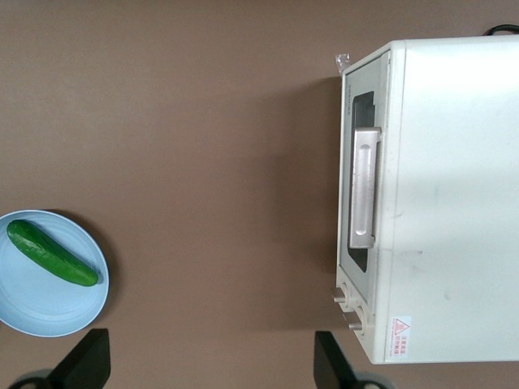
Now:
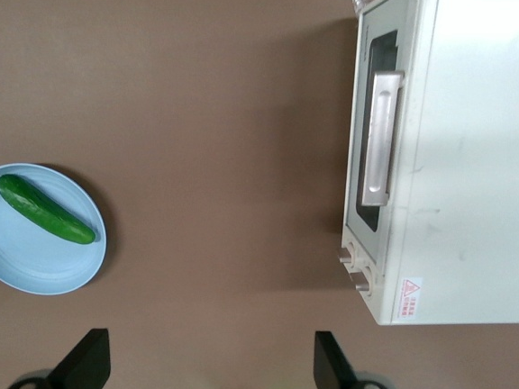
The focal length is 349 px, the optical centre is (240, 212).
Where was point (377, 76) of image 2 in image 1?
[357, 132]
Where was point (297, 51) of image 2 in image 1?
[288, 106]
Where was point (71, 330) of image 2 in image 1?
hidden
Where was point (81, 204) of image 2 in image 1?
[86, 248]
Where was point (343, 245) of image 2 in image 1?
[337, 285]
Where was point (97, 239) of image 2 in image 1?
[100, 281]
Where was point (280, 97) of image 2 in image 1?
[274, 146]
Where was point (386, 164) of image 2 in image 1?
[370, 209]
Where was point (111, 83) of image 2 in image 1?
[117, 135]
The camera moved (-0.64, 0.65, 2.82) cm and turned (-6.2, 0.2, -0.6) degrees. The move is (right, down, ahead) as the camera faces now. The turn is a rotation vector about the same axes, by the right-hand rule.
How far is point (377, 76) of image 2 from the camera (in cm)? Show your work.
Same point in image 1: (357, 132)
Lens distortion: small
Without the rotation = (357, 132) rotated by (6.2, -0.2, 0.6) degrees = (360, 92)
Parallax in x = 360 - 377 = -17 px
Pixels from centre = 360 - 240 = 120 px
Depth = (focal length * move right - pixels from centre * move ahead) / parallax = (349 * (-0.64) - 120 * 2.82) / (-17) = (-223.36 - 338.4) / (-17) = -561.76 / (-17) = 33.0 cm
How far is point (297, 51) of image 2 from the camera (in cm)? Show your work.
Same point in image 1: (288, 106)
Lens distortion: small
Without the rotation = (288, 106) rotated by (6.2, -0.2, 0.6) degrees = (290, 64)
Parallax in y = 64 - 51 = 13 px
Pixels from centre = 64 - 212 = -148 px
Depth = (focal length * move down - pixels from centre * move ahead) / parallax = (349 * 0.65 - (-148) * 2.82) / 13 = (226.85 - (-417.36)) / 13 = 644.21 / 13 = 49.6 cm
